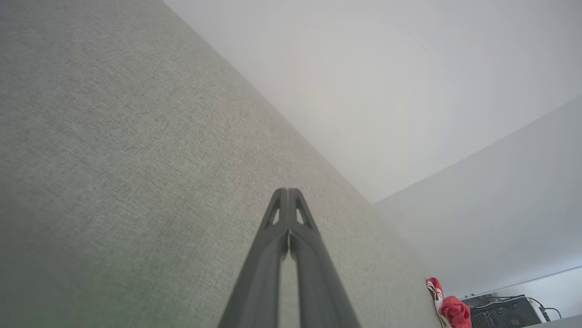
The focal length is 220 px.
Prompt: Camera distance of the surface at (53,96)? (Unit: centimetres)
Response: roughly 14.9 centimetres

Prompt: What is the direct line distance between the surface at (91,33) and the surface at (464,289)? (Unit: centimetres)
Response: roughly 162.2 centimetres

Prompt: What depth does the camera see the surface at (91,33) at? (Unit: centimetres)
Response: roughly 20.5 centimetres

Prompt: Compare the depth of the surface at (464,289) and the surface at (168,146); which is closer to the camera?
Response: the surface at (168,146)

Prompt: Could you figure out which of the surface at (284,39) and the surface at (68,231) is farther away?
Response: the surface at (284,39)

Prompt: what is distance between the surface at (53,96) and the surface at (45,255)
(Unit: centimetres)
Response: roughly 11.0 centimetres

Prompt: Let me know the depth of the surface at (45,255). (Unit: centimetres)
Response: roughly 10.8 centimetres

